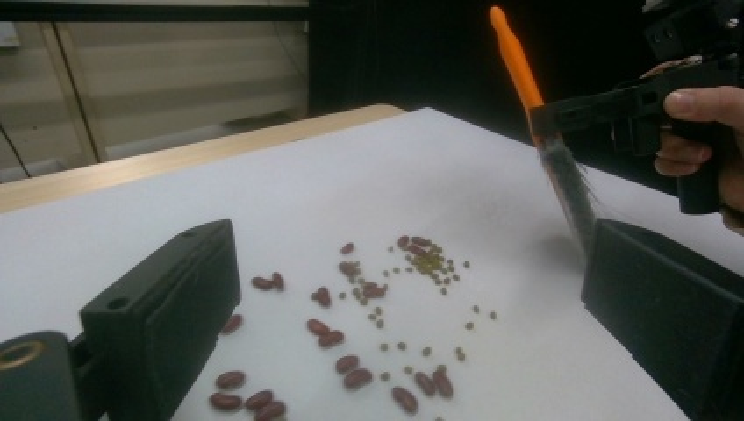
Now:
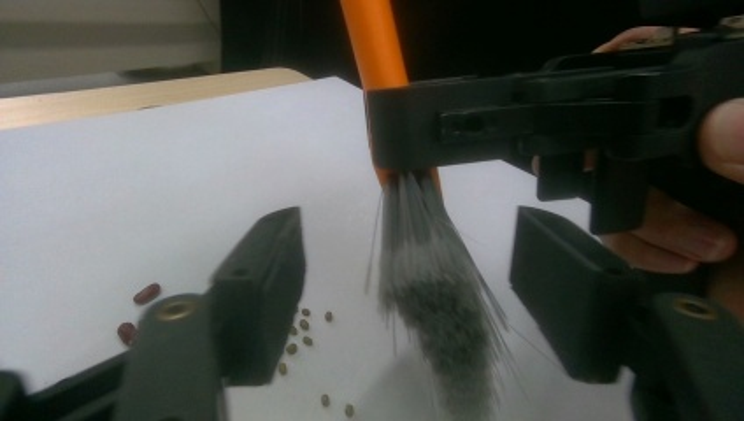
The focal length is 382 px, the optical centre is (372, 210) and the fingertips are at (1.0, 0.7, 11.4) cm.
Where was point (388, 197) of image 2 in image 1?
[542, 152]
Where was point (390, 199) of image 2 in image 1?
[543, 153]
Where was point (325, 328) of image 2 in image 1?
[465, 272]
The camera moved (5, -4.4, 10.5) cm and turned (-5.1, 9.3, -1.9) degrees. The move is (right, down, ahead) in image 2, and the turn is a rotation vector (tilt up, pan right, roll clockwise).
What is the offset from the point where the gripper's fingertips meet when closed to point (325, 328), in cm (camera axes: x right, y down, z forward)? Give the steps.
In image 1: (465, 272)
Lens distortion: small
Corrected for the turn = (465, 272) rotated by (5.1, -9.3, 1.9) degrees = (399, 238)
Disparity in y = 238 − 328 = -90 px
Pixels from centre = 238 − 210 = 28 px
Depth = (focal length × move down − pixels from centre × move ahead) ÷ disparity = (382 × (-4.4) − 28 × 10.5) ÷ (-90) = (-1680.8 − 294) ÷ (-90) = -1974.8 ÷ (-90) = 21.9 cm
Right of the camera = (x − centre x) × depth ÷ focal length = (325 − 372) × 21.9 ÷ 382 = -2.7 cm
Down from the camera = (y − centre y) × depth ÷ focal length = (328 − 210) × 21.9 ÷ 382 = 6.8 cm
From the fingertips = (right, down, depth) − fingertips = (-2.7, 6.8, 21.9) − (1.0, 0.7, 11.4) = (-3.7, 6.1, 10.5) cm
Between the fingers? no
